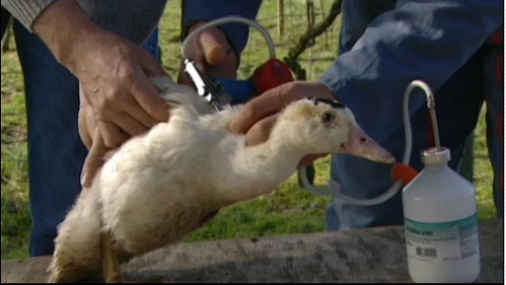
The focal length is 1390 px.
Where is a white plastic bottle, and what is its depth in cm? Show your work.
Pixel: (441, 223)
Edges: (434, 148), (446, 282)
Size in the image = √((446 - 434)² + (282 - 148)²) = 135 px
True size ≈ 16.5 cm
Depth = focal length · true size / size in the image = 1390 · 16.5 / 135 = 169.9 cm
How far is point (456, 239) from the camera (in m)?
1.707
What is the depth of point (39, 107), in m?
2.286
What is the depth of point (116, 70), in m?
1.744
